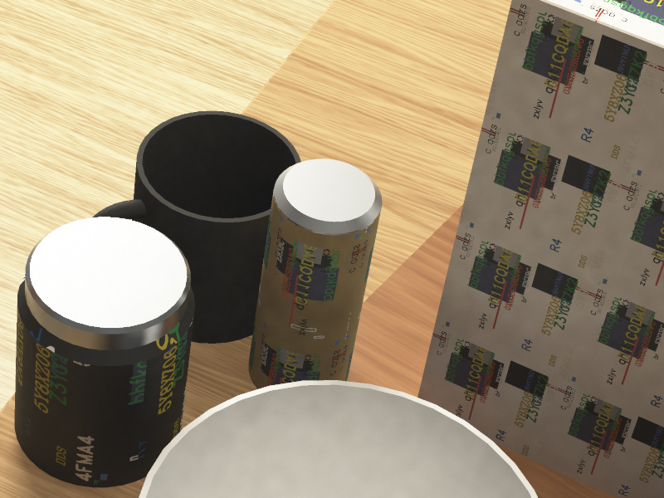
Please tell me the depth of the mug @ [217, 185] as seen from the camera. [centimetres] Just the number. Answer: 108.5
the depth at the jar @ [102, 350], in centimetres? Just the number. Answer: 90.4
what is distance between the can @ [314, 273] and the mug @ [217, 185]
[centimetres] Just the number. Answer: 15.0
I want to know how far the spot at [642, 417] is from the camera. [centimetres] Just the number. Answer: 96.6
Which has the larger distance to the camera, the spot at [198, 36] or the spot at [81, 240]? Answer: spot at [198, 36]
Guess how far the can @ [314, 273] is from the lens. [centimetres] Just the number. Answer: 95.3
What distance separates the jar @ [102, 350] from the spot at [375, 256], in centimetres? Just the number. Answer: 25.3
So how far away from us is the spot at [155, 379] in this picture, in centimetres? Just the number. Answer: 92.4
